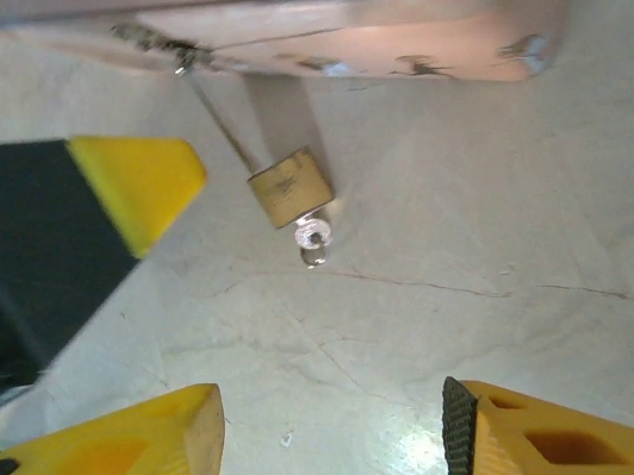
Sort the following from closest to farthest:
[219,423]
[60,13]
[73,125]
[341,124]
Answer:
1. [219,423]
2. [60,13]
3. [341,124]
4. [73,125]

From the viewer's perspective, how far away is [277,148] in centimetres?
22.5

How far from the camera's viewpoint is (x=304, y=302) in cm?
22.0

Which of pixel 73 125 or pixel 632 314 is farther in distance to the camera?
pixel 73 125

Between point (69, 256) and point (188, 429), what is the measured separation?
62 mm

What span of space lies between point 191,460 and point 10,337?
0.233 ft

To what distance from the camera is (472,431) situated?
2.97 inches

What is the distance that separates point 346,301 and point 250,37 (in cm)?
11.5

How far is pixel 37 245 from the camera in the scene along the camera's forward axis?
11.2 cm

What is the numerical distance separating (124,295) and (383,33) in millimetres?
238

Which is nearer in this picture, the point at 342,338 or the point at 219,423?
the point at 219,423

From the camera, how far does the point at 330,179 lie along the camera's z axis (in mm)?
209

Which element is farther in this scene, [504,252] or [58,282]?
[504,252]

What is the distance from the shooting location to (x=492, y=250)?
0.172 m

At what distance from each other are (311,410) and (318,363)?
0.077 feet

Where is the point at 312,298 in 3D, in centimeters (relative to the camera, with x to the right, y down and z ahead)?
(-0.2, 2.8, 21.8)

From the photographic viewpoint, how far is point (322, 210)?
21.3 centimetres

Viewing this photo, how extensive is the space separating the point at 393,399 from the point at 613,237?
0.344ft

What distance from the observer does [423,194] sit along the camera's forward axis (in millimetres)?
186

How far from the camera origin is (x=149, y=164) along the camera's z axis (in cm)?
12.9

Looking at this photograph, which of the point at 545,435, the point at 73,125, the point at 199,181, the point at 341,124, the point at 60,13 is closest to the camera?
the point at 545,435

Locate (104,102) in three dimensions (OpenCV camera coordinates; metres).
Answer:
(-0.136, -0.086, 0.300)

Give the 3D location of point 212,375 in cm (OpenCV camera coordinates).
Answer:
(-5.7, 7.5, 25.6)
